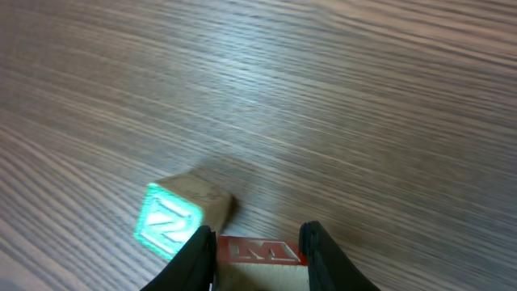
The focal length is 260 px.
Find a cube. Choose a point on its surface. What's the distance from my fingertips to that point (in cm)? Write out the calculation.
Where the fingertips would meet: at (256, 239), depth ≈ 9.5 cm
Cube: at (186, 203), depth ≈ 11.1 cm
Ahead = object depth - fingertip depth = 11.1 - 9.5 = 1.6 cm
Right of the fingertips ≈ -3.0 cm
Down from the fingertips ≈ -1.0 cm
Distance = sqrt(ahead^2 + right^2 + down^2) = sqrt(1.6^2 + (-3.0)^2 + (-1.0)^2) = 3.5 cm
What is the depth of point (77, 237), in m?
0.17
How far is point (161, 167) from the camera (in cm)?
14.8
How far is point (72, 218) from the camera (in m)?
0.17
